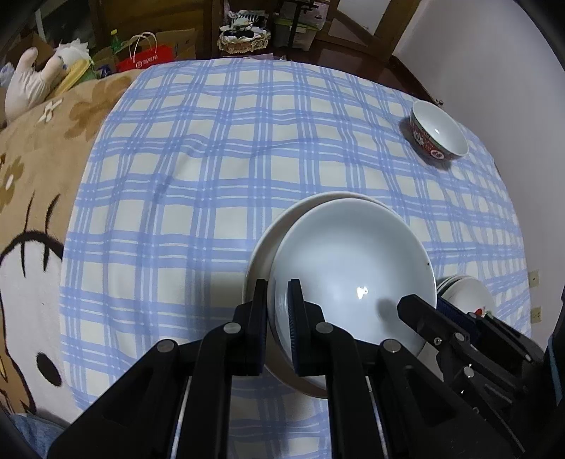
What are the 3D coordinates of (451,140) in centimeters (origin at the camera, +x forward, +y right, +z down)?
(25.7, 28.9, -15.0)

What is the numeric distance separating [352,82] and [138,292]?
0.419 m

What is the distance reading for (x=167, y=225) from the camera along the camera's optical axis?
0.566ft

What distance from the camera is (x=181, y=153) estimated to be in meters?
0.200

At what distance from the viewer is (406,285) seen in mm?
136

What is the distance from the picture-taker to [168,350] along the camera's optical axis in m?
0.063

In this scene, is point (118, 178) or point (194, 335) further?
point (118, 178)

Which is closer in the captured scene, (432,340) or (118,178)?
(432,340)

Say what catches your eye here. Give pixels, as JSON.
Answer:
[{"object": "red paper bag", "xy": [148, 62]}]

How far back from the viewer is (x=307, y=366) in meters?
0.064

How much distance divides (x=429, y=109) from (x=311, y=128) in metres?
0.229

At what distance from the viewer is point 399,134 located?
0.270 meters

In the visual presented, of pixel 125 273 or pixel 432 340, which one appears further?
pixel 125 273

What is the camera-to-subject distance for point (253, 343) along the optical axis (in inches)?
2.88

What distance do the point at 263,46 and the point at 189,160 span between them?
1.117 metres

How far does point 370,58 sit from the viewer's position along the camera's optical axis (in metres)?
1.374

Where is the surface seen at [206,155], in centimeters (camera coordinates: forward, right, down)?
(20.6, -7.5, -7.7)
